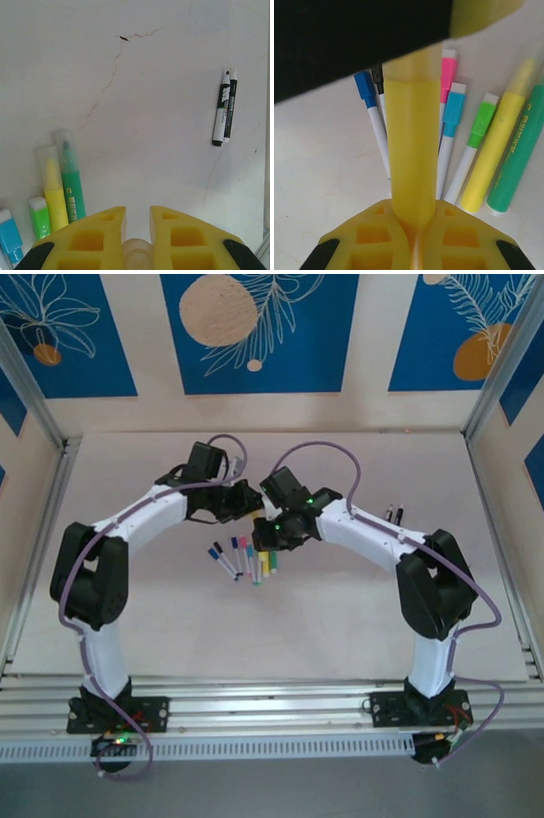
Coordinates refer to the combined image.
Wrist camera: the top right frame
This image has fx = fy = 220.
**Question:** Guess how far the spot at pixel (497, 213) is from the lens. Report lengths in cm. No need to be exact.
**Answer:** 16 centimetres

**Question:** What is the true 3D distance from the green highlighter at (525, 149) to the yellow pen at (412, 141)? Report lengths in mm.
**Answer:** 116 millimetres

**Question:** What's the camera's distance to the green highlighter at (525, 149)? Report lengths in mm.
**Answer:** 149 millimetres

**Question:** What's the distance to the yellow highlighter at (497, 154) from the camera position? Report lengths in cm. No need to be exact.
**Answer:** 16 centimetres

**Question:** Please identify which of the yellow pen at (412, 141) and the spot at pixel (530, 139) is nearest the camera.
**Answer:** The yellow pen at (412, 141)

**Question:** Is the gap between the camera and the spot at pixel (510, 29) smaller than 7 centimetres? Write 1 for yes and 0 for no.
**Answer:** 0

